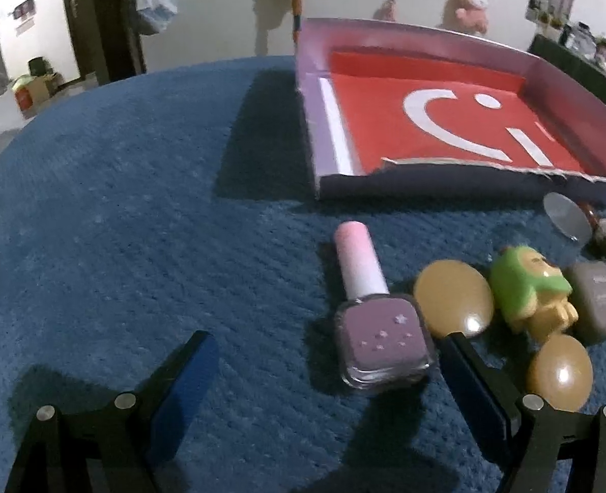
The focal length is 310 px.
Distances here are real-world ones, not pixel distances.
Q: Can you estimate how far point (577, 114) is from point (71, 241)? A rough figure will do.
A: 49 centimeters.
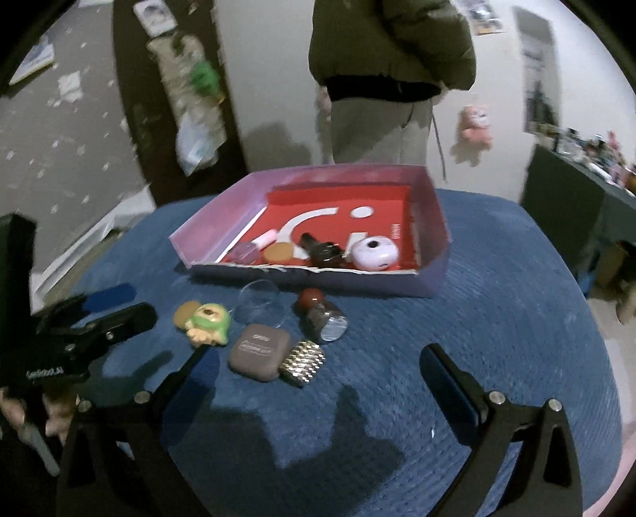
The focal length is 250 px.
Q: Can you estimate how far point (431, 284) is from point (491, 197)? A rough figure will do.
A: 34 centimeters.
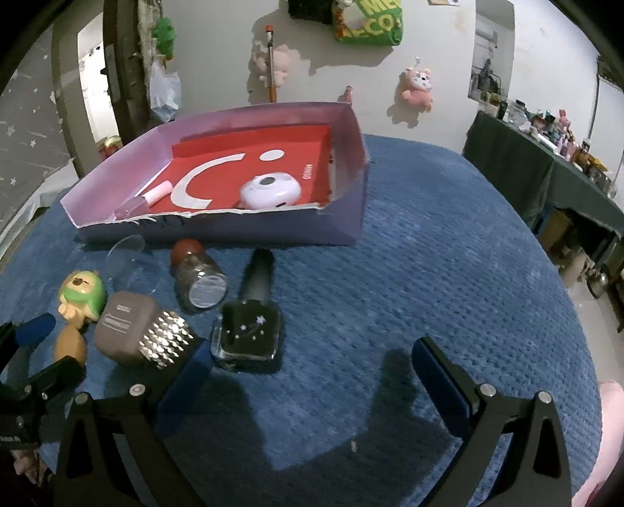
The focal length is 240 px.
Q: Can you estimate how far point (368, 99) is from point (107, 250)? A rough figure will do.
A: 132 centimeters.
